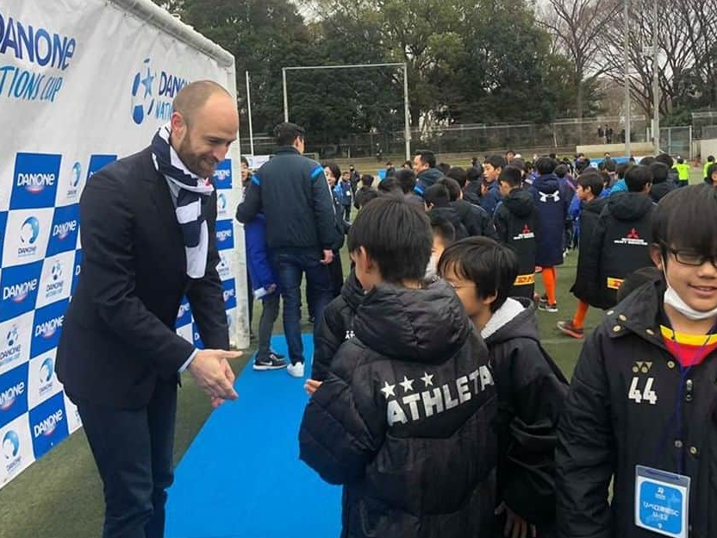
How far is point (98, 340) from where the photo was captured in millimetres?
2220

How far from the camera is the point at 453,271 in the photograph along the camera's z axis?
90.2 inches

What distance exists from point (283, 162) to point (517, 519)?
12.0ft

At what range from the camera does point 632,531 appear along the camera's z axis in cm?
166

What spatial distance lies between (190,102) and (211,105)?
0.24 feet

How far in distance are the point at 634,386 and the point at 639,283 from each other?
3.55 ft

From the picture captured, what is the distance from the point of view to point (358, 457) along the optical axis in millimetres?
1712

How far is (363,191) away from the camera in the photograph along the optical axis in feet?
26.1

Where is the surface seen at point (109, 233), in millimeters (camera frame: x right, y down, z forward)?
(-784, -115, 2080)

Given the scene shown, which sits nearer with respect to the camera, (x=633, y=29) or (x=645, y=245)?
(x=645, y=245)

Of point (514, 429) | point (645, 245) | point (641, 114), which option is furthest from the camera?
point (641, 114)

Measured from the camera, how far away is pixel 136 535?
234 cm

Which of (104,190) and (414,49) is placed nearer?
(104,190)

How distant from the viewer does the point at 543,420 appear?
201 centimetres

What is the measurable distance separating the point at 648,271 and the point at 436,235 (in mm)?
1516

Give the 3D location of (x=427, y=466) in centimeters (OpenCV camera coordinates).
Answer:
(18, 52, 171)

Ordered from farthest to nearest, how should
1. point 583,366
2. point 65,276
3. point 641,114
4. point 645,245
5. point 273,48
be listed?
1. point 641,114
2. point 273,48
3. point 645,245
4. point 65,276
5. point 583,366

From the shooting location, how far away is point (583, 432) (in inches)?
66.6

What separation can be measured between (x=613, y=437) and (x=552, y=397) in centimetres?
29

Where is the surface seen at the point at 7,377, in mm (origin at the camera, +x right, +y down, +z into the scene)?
(-1440, 441, 2757)

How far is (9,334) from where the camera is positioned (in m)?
2.75

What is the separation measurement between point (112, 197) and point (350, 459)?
1.12 meters

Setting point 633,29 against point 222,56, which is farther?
point 633,29
